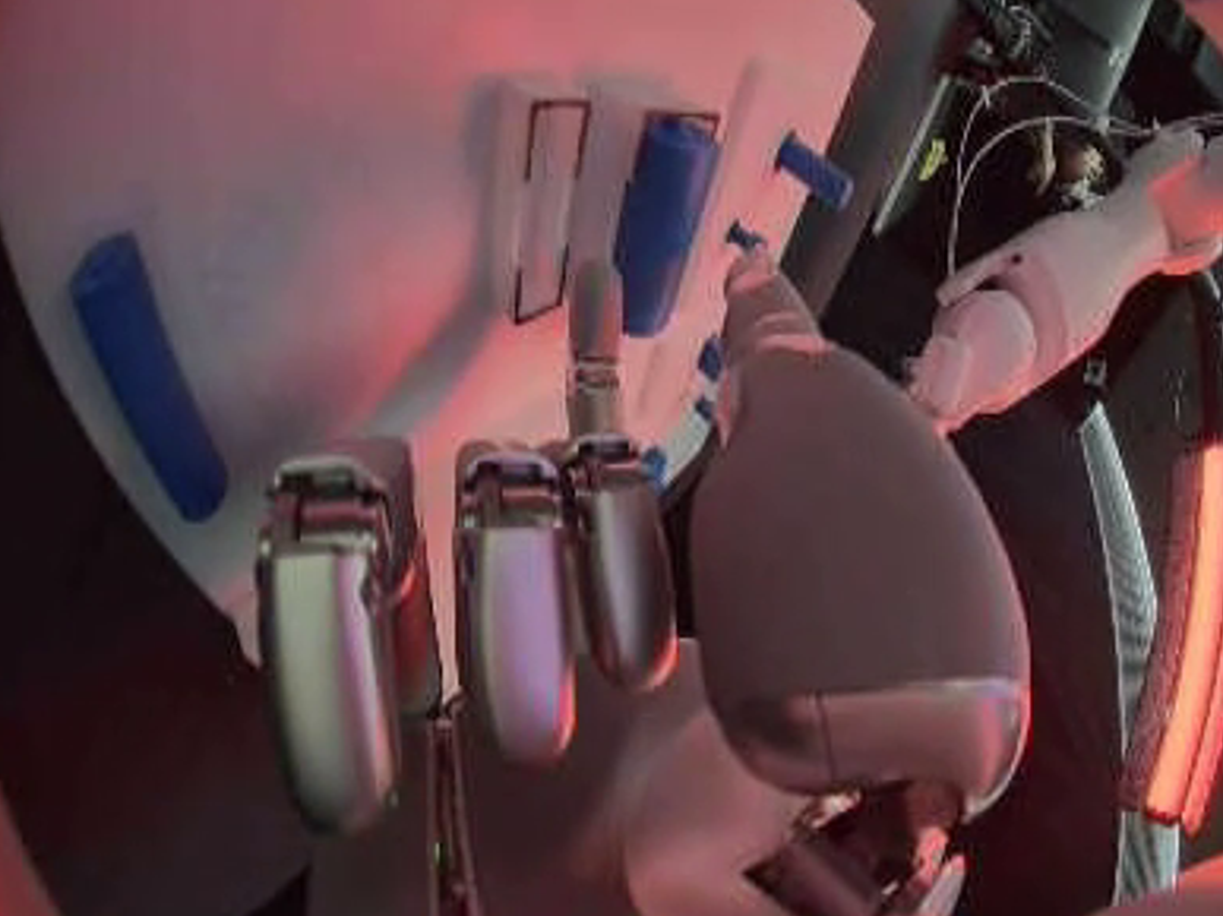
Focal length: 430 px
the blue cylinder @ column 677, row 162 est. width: 2.4 centimeters
